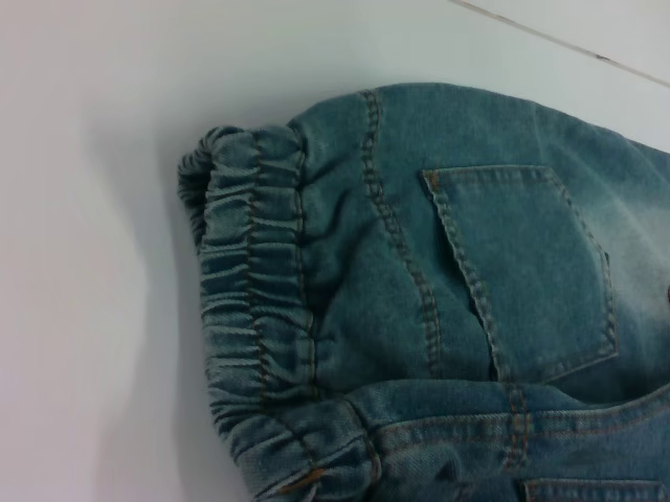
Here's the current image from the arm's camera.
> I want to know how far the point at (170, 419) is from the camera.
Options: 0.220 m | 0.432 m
0.220 m
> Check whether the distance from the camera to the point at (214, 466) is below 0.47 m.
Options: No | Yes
Yes
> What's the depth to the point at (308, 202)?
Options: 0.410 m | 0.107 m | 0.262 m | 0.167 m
0.262 m
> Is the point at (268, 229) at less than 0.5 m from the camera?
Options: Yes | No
Yes
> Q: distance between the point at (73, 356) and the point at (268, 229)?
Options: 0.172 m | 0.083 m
0.083 m
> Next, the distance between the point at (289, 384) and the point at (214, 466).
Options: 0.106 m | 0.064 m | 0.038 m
0.038 m
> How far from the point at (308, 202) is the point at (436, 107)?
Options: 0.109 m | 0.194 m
0.109 m
